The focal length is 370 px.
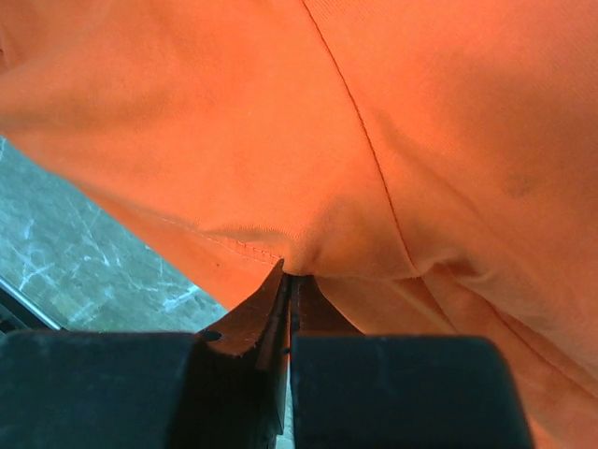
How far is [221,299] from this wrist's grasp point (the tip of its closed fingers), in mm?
47

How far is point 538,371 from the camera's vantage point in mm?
119

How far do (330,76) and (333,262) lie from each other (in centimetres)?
5.8

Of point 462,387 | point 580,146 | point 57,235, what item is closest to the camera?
point 462,387

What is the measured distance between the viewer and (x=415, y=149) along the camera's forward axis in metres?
0.101

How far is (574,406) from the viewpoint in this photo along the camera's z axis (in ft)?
0.387

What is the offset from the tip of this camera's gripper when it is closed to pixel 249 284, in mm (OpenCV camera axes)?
(-20, 9, 14)

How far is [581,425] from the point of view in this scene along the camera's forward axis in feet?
0.391

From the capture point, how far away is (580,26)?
3.11 inches

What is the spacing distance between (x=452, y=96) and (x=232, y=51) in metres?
0.065

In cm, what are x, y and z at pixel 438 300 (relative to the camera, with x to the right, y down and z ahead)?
(4.4, 2.6, 12.2)

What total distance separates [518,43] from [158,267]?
184mm

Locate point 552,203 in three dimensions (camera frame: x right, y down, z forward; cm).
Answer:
(6.4, -0.5, 9.4)

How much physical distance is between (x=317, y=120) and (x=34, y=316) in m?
0.321

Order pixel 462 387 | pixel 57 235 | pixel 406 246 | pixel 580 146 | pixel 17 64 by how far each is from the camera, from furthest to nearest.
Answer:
pixel 57 235 → pixel 17 64 → pixel 406 246 → pixel 580 146 → pixel 462 387

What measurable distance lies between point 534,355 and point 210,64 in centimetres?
13.9

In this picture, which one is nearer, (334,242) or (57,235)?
(334,242)

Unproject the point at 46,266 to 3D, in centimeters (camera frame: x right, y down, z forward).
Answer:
(-18.4, 3.1, 25.7)

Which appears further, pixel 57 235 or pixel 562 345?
pixel 57 235

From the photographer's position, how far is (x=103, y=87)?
0.123 m

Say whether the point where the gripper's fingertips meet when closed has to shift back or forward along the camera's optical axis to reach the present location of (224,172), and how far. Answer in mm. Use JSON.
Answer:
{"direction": "back", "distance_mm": 25}

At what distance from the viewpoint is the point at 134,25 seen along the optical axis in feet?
0.379

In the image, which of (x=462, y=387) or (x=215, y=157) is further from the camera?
(x=215, y=157)

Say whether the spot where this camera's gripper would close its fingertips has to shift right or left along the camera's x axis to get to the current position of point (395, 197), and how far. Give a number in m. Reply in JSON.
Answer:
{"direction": "right", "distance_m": 0.031}

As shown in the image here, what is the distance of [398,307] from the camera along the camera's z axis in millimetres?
130

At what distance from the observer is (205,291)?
18.0cm

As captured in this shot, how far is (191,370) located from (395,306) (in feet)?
0.350
